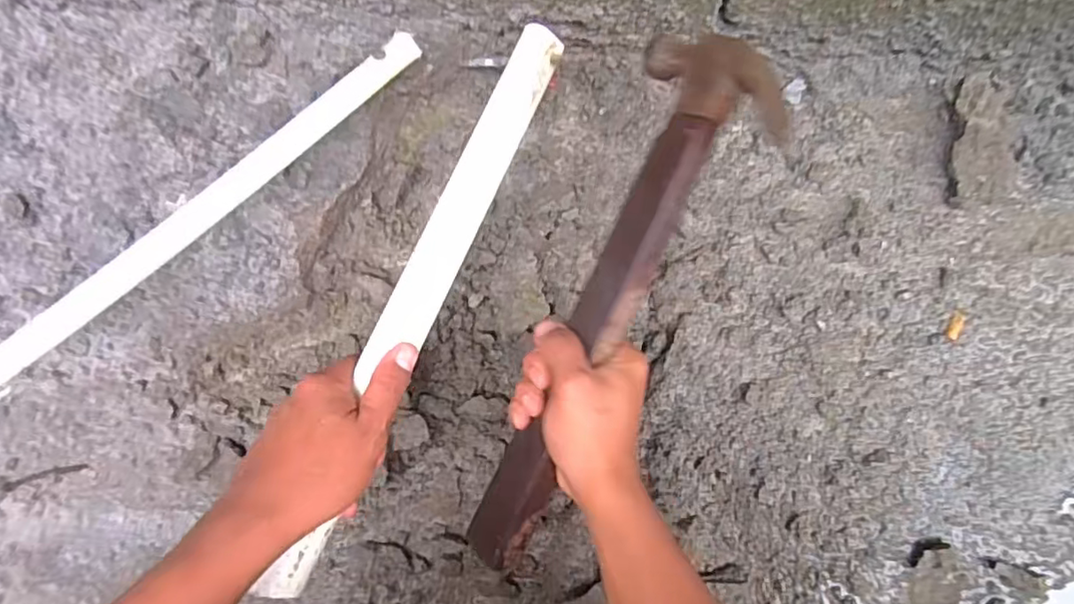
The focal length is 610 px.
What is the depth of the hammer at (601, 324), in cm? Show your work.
Edges: (698, 38), (503, 569)
Actual size across the view ~ 36.8 cm
Size in the image = sqrt((698 - 503)**2 + (569 - 38)**2) = 566 px
Depth = focal length * actual size / size in the image = 610 * 36.8 / 566 = 39.7 cm
